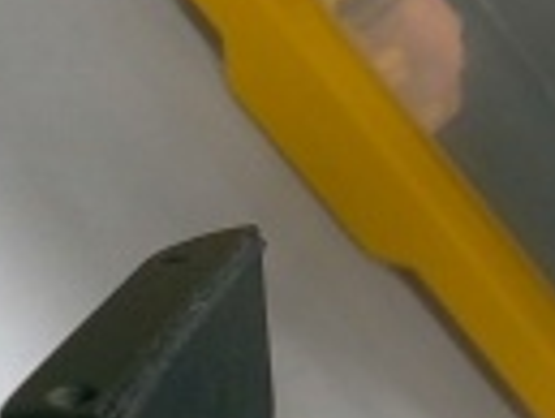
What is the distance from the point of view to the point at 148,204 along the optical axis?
189mm

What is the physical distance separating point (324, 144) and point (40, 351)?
0.241 feet

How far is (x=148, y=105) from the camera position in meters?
0.201

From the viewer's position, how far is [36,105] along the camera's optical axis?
0.186m

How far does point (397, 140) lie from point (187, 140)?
0.043m

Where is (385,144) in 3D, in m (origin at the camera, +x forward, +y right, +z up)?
(0.198, 0.023, 0.014)

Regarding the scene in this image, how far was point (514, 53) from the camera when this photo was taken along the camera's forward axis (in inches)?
7.33

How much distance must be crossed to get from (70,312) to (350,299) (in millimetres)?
62

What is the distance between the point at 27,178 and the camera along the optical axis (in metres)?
0.177

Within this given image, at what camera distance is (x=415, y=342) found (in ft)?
0.692

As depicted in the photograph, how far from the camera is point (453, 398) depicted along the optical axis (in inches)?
8.23

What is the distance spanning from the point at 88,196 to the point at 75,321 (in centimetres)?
2.5

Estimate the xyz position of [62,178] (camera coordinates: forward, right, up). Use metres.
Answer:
(0.181, -0.037, 0.005)

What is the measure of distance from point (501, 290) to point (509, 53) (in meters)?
0.050

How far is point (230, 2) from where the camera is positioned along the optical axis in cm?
20.4

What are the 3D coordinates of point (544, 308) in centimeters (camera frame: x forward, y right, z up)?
(19.9, 5.8, -2.2)

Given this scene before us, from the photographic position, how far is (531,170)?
0.194 meters

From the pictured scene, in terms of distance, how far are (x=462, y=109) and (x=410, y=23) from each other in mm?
21
